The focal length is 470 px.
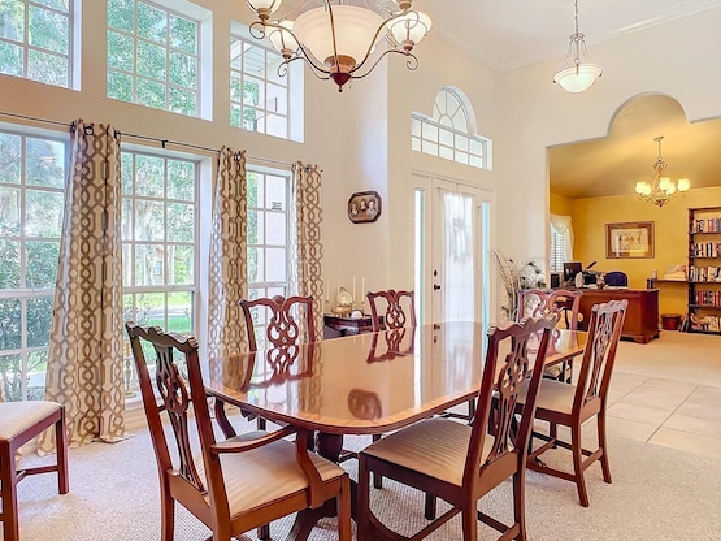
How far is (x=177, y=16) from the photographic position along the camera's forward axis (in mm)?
3733

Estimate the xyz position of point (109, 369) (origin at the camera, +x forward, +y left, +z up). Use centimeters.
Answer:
(307, 165, -65)

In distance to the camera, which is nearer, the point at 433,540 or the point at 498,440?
the point at 498,440

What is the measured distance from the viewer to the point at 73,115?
3.02 meters

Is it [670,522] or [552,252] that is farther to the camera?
[552,252]

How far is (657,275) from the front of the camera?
8.75m

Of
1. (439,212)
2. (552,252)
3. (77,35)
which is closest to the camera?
(77,35)

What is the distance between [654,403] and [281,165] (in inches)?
150

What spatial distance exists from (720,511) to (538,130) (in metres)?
4.48

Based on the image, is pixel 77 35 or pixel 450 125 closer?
pixel 77 35

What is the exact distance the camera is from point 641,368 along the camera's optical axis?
528cm

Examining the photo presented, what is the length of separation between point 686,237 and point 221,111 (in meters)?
8.52

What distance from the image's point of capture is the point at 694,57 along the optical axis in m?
4.55

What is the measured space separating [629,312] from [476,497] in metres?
6.46

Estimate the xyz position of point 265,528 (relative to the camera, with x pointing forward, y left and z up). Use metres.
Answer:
(2.03, 0.41, -1.11)

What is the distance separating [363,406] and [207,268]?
259cm

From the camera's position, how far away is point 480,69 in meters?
5.67

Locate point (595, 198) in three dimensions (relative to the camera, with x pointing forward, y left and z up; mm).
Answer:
(9555, -4826, 1484)

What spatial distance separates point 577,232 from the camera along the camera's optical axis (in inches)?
386

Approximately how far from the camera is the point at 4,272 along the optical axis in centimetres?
295

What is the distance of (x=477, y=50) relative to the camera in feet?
17.8

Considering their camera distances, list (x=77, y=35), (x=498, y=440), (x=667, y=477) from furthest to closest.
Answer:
(x=77, y=35) > (x=667, y=477) > (x=498, y=440)

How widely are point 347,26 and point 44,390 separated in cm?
287
